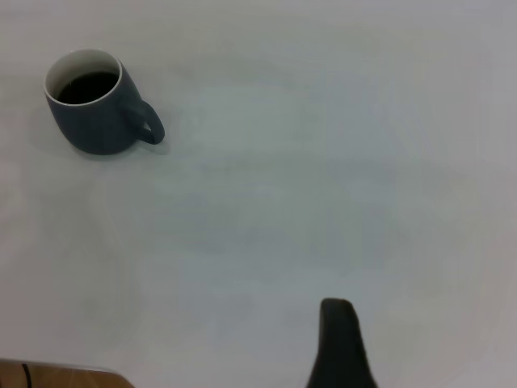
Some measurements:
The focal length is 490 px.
<question>Please work out how wide the cup at x=101, y=125 is. Report lengths in centimetres. A rough figure will do. Write numbers in words.</question>
<answer>Nine centimetres.</answer>
